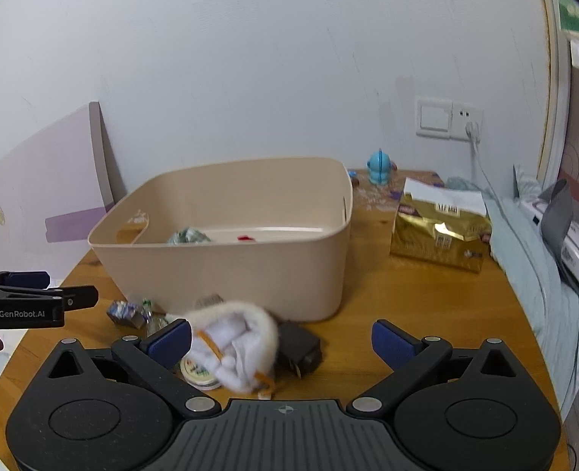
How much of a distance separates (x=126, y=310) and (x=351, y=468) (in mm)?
344

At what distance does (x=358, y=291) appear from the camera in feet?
1.065

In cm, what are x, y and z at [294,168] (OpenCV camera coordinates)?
(0.7, -9.4, 39.0)

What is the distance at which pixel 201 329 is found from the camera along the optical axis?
0.233 meters

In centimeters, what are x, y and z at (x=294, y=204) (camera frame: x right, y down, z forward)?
(0.8, -4.6, 41.8)

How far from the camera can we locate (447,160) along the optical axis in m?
0.591

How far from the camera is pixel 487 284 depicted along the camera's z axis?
0.302m

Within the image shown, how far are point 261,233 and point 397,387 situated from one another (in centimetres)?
38.8

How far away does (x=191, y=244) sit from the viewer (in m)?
0.226

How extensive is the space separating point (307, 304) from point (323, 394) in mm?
87

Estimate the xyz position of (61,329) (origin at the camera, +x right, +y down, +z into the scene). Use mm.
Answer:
(-345, 135, 307)

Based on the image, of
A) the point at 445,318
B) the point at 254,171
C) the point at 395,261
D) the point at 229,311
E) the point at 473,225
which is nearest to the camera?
the point at 229,311

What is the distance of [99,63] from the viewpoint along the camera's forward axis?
522 millimetres

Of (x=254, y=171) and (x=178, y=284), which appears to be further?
(x=254, y=171)

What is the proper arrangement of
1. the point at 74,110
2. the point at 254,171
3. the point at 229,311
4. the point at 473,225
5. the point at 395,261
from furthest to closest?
1. the point at 74,110
2. the point at 254,171
3. the point at 395,261
4. the point at 473,225
5. the point at 229,311

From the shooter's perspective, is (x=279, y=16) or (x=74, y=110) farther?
(x=74, y=110)

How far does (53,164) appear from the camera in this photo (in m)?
0.619

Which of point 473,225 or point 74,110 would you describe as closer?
point 473,225

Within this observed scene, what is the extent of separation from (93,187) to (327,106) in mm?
636

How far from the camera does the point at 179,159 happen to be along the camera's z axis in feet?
2.209

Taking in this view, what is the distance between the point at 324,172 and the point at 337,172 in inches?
0.99

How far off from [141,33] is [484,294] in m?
0.845

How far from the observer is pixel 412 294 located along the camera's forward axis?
309mm
